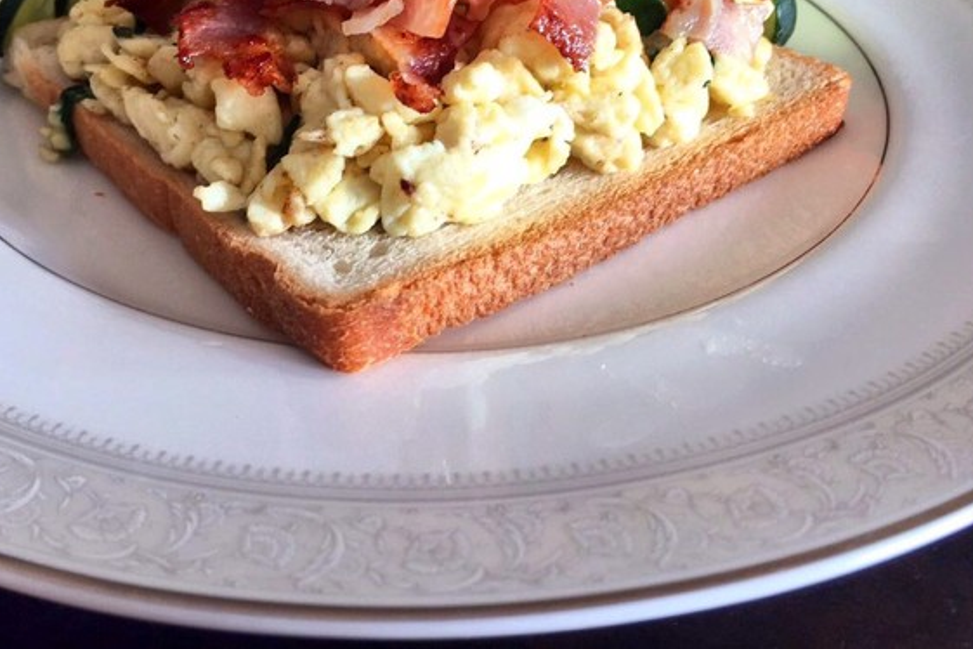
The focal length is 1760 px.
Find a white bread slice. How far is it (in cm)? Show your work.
Location: (453, 261)
Opposite edges: (162, 226), (835, 129)
Size in the image = √((835 − 162)² + (226 − 129)²) = 680 px
Physical size ≈ 11.1 cm
Distance = focal length × physical size ÷ size in the image = 1760 × 11.1 ÷ 680 = 28.7 cm
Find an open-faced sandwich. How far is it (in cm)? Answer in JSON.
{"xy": [411, 61], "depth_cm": 27.8}
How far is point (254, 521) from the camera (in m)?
0.233
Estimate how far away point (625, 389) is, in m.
0.259
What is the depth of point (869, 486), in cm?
23.4
